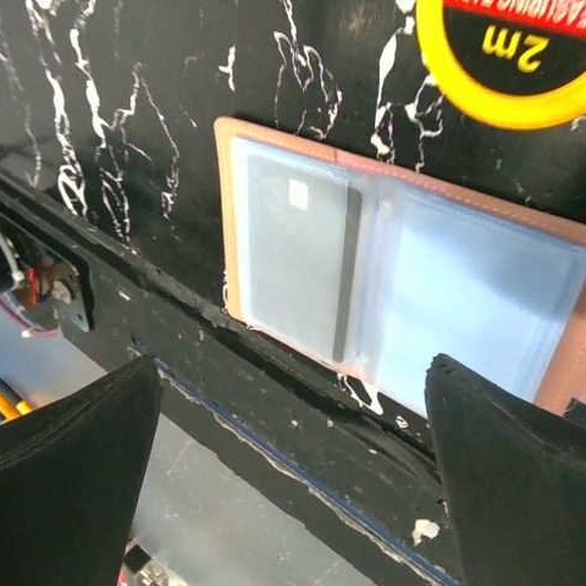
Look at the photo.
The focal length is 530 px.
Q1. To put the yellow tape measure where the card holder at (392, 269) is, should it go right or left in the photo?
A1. left

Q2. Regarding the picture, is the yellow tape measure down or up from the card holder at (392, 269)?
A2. up

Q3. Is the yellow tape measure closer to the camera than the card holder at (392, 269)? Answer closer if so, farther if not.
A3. closer

